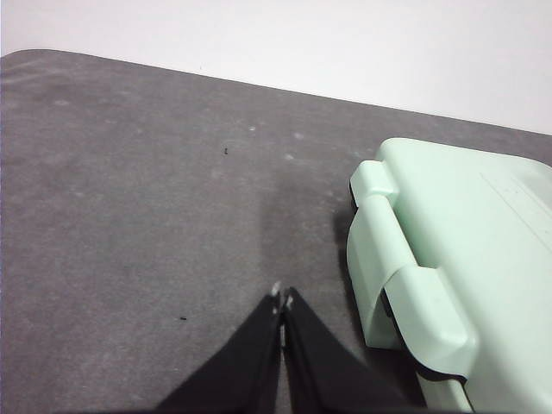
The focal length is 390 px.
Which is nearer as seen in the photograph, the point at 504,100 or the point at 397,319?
the point at 397,319

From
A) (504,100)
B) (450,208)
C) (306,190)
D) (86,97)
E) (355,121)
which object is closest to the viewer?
(450,208)

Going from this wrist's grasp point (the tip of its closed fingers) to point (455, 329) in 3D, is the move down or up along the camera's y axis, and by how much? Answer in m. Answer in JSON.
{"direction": "down", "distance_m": 0.025}

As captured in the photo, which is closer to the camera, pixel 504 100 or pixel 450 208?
pixel 450 208

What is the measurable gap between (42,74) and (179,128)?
0.753 feet

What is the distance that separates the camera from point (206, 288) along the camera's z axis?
0.895 feet

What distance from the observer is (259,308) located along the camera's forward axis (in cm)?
10.5

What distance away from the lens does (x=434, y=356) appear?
0.178 m

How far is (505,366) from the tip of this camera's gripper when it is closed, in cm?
10.2

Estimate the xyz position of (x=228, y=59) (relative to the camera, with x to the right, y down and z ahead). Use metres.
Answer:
(-0.090, -0.247, 0.657)

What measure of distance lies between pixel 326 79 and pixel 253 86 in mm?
128

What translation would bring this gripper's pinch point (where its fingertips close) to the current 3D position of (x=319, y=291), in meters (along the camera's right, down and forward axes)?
(0.026, 0.033, 0.167)

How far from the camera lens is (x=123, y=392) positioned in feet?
0.668

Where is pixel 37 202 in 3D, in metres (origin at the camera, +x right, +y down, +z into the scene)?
(-0.197, -0.004, 0.316)

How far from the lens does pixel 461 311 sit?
7.21 inches

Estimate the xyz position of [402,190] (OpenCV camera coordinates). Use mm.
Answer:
(84, -12, 276)

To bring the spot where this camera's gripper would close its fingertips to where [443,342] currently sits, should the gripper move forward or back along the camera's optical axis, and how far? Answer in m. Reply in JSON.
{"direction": "forward", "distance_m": 0.050}

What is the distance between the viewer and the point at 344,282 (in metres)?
0.303

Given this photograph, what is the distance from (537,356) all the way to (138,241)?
0.258 m

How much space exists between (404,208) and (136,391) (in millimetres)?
194

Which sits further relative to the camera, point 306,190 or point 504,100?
point 504,100

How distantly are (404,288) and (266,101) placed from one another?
0.480 metres

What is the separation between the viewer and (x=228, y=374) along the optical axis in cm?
7.5

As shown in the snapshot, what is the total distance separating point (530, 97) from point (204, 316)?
2.411 ft

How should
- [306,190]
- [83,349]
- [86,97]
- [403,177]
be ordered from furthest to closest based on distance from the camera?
[86,97]
[306,190]
[403,177]
[83,349]

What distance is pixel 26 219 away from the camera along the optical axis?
0.973 ft

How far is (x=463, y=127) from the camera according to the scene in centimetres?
69.5
